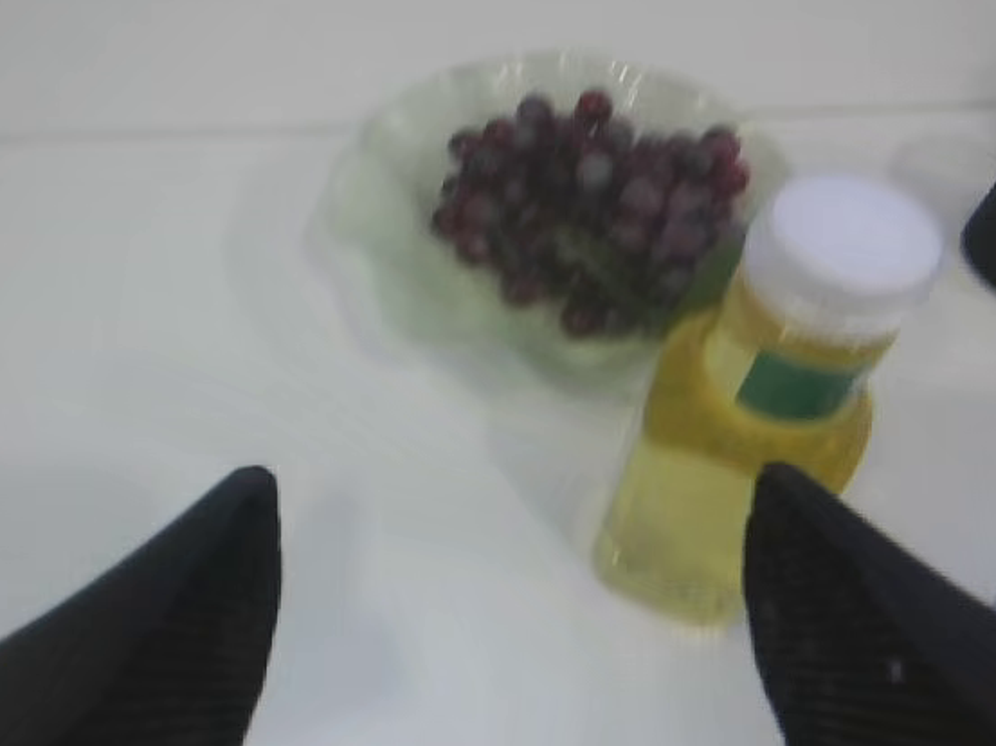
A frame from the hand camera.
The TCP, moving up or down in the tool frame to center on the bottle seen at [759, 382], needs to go 1.2 in down.
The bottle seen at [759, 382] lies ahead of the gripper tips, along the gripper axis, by 4.1 in.
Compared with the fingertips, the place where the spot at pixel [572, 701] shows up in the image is lower.
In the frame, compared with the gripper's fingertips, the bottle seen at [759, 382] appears higher.
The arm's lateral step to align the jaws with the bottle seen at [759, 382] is 2.5 in right.
